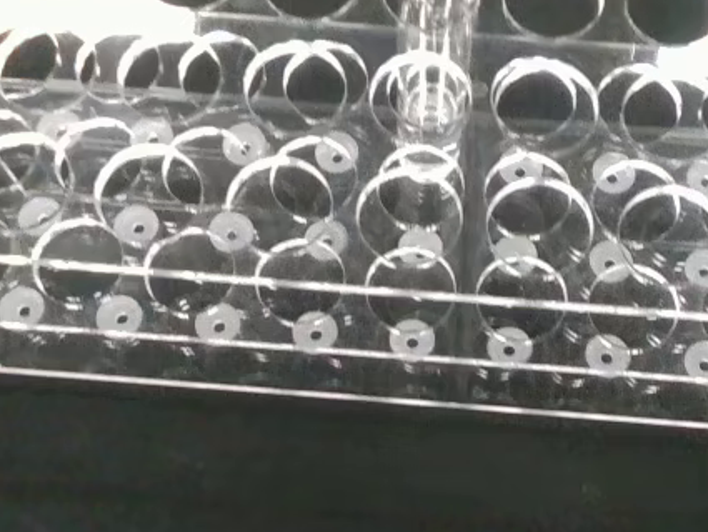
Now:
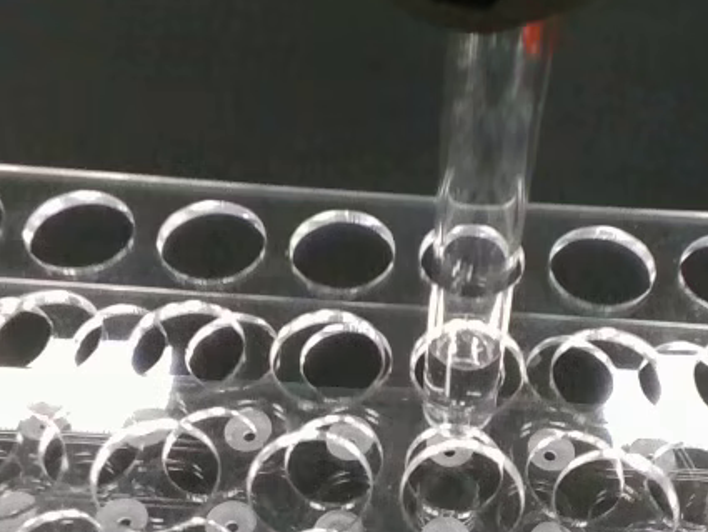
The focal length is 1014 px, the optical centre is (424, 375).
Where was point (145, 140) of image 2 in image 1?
out of view
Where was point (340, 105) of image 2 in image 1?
out of view
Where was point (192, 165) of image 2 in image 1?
out of view
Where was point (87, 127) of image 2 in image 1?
out of view
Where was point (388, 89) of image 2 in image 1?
out of view
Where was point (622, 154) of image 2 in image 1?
out of view
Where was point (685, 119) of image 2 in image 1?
out of view
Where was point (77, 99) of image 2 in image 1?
out of view
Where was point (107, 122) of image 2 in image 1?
out of view
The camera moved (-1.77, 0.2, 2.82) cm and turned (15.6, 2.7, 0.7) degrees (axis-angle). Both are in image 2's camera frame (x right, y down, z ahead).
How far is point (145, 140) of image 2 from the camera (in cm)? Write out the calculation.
Same point in image 1: out of view, so can't triangulate
Estimated depth ≈ 29.5 cm
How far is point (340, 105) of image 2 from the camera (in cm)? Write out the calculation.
Same point in image 1: out of view, so can't triangulate
Estimated depth ≈ 30.7 cm
